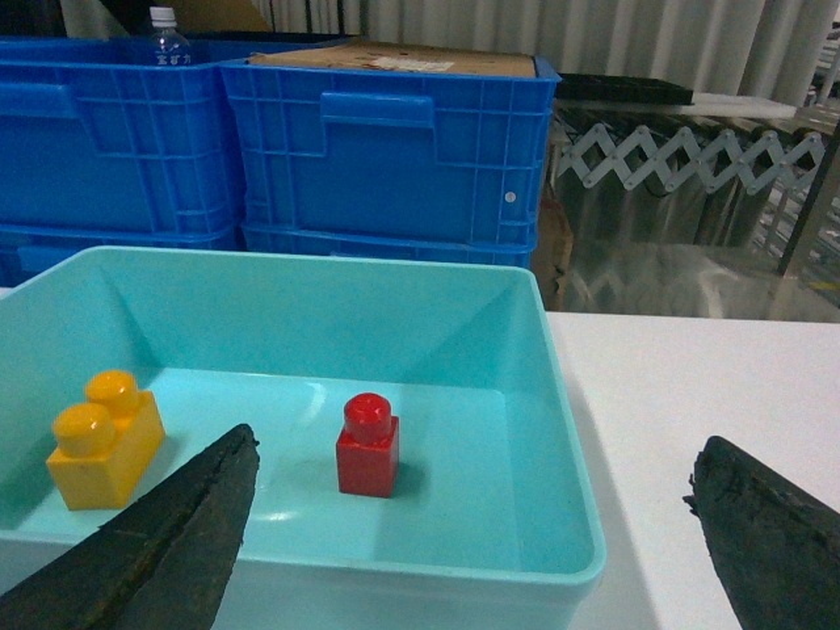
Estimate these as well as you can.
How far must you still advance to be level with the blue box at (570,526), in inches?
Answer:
approximately 2.1 inches
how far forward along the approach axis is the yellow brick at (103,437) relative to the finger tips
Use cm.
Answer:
approximately 12.8 centimetres
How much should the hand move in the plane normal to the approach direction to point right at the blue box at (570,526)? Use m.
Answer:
right: 0.042 metres; down: 0.089 metres
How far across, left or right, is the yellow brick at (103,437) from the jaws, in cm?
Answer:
left: 18.1 centimetres
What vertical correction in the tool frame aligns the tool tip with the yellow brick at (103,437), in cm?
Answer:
down: 11.5 centimetres
